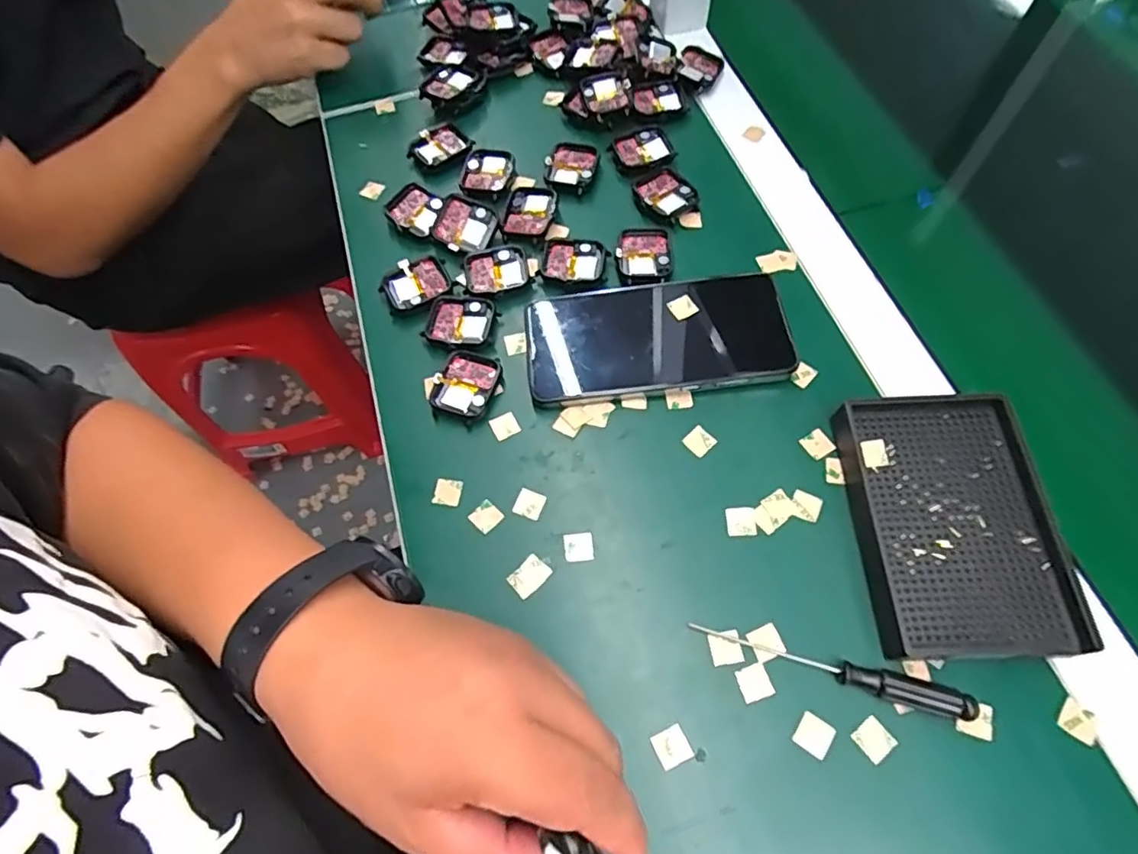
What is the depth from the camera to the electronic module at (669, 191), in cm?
43.7
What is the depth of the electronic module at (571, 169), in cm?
45.1
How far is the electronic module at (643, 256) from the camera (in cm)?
41.2
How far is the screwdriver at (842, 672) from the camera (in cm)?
29.3
